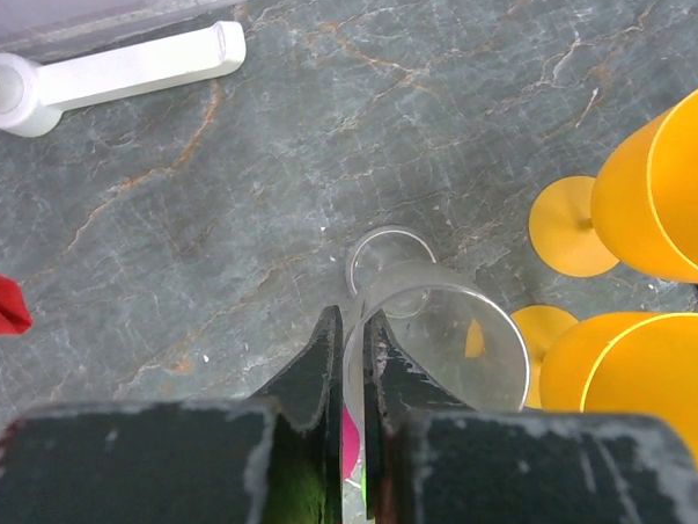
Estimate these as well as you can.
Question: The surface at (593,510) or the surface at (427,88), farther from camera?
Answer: From the camera's viewpoint, the farther of the surface at (593,510) and the surface at (427,88) is the surface at (427,88).

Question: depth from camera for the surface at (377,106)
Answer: Seen from the camera, the surface at (377,106) lies at a depth of 343 mm.

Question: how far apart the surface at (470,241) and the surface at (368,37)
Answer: Measured point to point, the surface at (470,241) and the surface at (368,37) are 176 mm apart.

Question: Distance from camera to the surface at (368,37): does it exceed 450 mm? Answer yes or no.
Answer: no

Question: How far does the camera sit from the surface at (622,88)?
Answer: Along the camera's viewing axis, the surface at (622,88) is 326 mm out.

